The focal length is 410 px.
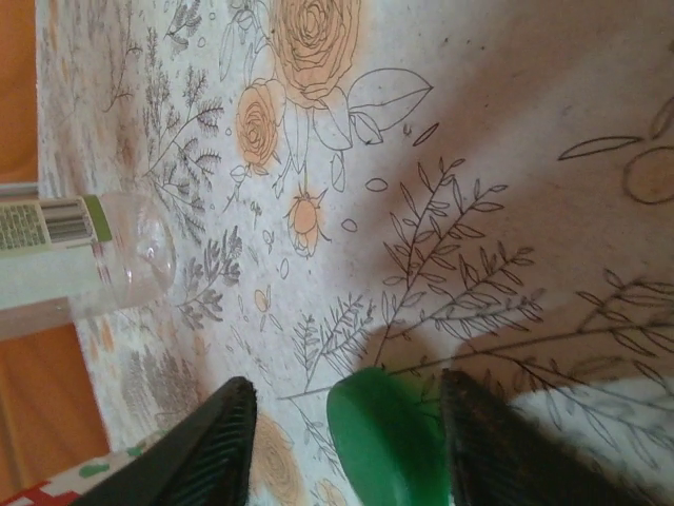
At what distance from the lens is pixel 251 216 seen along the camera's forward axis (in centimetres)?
15.4

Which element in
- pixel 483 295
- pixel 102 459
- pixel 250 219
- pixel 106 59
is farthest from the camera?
pixel 106 59

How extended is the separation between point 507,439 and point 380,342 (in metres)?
0.05

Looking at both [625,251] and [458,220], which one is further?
[458,220]

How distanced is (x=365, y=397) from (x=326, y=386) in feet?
0.12

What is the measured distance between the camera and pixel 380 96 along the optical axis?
0.10 meters

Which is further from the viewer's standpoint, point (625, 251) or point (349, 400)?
point (349, 400)

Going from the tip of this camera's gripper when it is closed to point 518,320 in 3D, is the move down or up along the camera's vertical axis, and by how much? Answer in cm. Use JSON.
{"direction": "up", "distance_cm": 1.9}

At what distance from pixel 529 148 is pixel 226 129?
116 mm

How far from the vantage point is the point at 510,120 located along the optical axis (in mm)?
74

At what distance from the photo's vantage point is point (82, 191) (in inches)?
15.94

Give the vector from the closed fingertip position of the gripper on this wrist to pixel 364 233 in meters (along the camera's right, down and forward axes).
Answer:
(0.005, -0.038, 0.013)

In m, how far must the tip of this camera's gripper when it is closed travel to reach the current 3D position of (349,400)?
0.01

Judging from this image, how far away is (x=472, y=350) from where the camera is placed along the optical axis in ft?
0.30

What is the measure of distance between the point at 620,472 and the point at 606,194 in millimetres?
49

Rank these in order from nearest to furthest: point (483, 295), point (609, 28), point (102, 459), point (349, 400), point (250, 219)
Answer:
point (609, 28) → point (483, 295) → point (349, 400) → point (250, 219) → point (102, 459)

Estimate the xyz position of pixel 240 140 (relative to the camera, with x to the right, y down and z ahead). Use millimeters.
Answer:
(-36, -42, 149)

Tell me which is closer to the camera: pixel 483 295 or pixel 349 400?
pixel 483 295

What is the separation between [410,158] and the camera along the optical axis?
0.09m

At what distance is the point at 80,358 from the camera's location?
2.451ft

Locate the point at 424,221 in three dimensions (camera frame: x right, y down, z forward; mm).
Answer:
(20, -8, 93)

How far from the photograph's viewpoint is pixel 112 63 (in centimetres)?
24.9

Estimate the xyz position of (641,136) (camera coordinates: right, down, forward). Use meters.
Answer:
(0.045, -0.018, 0.060)

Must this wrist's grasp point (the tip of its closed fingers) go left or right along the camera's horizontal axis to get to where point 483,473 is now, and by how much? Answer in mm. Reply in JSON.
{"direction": "right", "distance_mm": 26}

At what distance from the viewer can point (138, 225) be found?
221mm

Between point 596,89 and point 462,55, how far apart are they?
2.6cm
